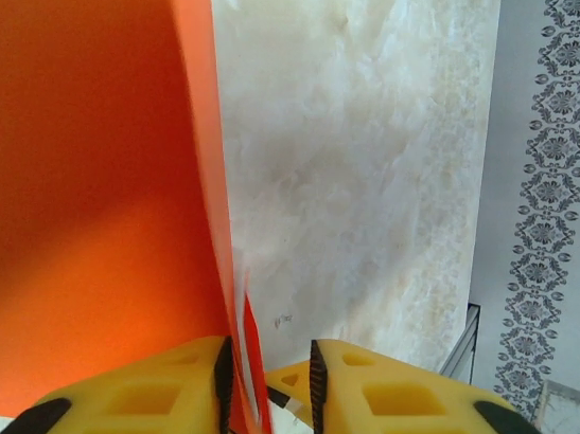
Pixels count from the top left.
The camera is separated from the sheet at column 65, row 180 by 10.6 centimeters.
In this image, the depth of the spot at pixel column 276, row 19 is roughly 17.1 centimeters.
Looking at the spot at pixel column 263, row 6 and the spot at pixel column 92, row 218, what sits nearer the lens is the spot at pixel column 92, row 218.
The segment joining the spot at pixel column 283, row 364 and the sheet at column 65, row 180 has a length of 15.1 centimeters.
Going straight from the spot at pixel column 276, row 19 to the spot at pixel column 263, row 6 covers 0.9 centimeters.
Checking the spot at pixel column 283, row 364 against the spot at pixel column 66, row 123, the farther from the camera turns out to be the spot at pixel column 283, row 364.
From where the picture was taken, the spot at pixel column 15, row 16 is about 9.2 centimeters away.
